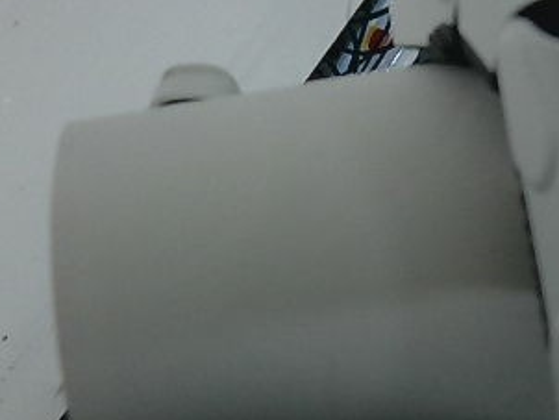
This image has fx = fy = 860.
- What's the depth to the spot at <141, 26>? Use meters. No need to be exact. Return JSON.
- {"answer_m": 0.43}
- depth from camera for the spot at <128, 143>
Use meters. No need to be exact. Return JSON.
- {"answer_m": 0.11}
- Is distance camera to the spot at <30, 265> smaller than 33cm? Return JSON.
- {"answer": false}
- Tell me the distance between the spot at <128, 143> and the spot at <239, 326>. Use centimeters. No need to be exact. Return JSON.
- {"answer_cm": 3}
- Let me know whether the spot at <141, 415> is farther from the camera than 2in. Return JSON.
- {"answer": true}
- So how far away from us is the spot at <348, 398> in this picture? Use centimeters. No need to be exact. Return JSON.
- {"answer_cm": 10}
